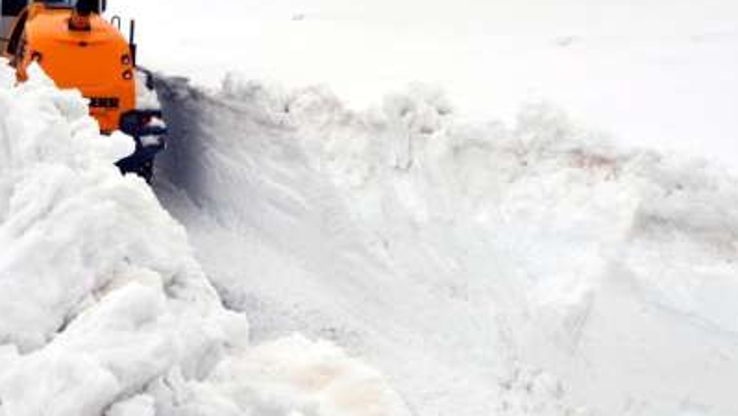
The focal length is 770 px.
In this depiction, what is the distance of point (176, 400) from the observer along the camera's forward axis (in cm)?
280

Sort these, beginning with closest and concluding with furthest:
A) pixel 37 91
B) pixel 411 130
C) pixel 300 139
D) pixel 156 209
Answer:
1. pixel 156 209
2. pixel 37 91
3. pixel 411 130
4. pixel 300 139

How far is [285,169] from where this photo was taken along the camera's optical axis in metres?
7.67

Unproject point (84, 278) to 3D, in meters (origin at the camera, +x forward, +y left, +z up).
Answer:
(3.17, 1.18, -0.28)

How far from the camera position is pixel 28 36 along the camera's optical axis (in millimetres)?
7568

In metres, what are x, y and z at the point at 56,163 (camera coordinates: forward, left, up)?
(4.06, 1.67, 0.24)

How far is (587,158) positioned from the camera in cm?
516

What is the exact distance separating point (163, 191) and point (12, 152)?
5.19 m

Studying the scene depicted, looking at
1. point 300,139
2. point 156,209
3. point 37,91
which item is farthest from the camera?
point 300,139

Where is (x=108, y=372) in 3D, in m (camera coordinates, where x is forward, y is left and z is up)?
(2.54, 0.85, -0.53)

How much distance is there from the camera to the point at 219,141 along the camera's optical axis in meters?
8.80

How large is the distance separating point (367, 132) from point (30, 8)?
4.34m

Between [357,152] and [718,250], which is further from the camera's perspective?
[357,152]

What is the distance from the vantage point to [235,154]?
846cm

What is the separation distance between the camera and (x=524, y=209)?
208 inches

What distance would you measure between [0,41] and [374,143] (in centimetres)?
510

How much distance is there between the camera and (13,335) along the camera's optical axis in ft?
9.69

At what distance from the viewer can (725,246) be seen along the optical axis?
4419mm

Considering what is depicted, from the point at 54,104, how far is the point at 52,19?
11.4 feet

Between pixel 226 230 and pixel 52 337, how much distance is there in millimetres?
5206

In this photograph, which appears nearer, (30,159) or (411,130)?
(30,159)

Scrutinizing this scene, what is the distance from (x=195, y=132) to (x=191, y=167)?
1.42 feet

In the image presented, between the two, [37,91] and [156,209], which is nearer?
[156,209]
